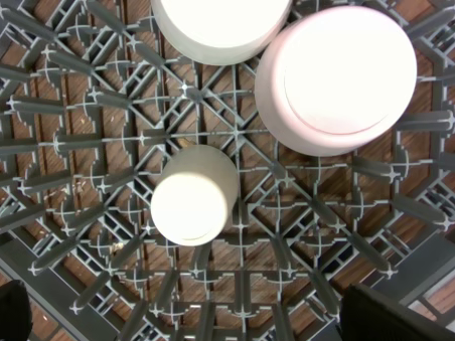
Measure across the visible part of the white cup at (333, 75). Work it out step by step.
Real span: about 9.7 cm
Edge pixels: (305, 18), (367, 142)
Span in pixels = sqrt((367 - 305)^2 + (142 - 18)^2) = 139 px
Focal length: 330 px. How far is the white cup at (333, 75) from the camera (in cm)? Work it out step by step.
Distance = focal length * real span / span in pixels = 330 * 9.7 / 139 = 23.0 cm
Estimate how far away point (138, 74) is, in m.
0.334
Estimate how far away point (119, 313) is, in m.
0.379
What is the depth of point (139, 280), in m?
0.357
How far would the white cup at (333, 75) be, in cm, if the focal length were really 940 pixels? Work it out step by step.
Distance = focal length * real span / span in pixels = 940 * 9.7 / 139 = 65.6 cm
